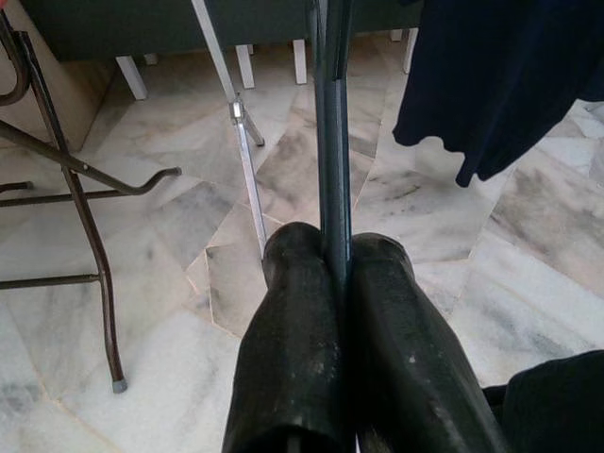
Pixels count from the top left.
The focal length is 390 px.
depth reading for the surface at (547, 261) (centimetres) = 87.8
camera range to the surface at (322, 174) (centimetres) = 8.2
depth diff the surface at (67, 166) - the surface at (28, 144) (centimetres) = 10.0
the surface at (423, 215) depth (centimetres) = 97.0
